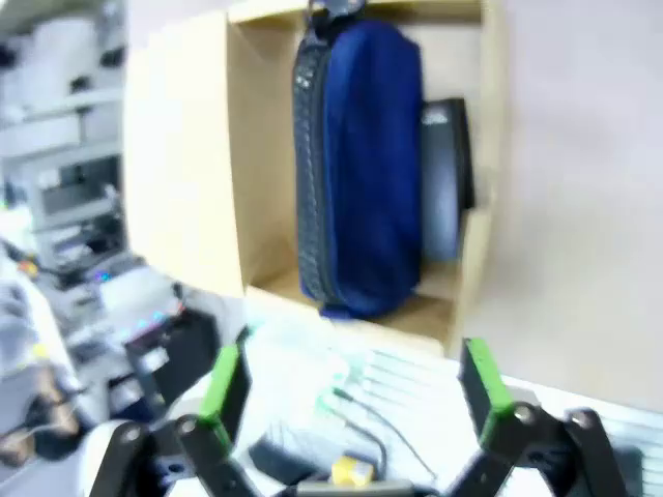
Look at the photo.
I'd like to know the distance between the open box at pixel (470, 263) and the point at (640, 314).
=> ~17 cm.
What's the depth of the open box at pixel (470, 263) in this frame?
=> ~22 cm.
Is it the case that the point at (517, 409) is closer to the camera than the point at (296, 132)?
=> Yes.
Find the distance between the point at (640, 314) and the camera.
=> ~23 cm.
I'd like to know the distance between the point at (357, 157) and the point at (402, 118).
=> ~5 cm.
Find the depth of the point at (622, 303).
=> ~23 cm.
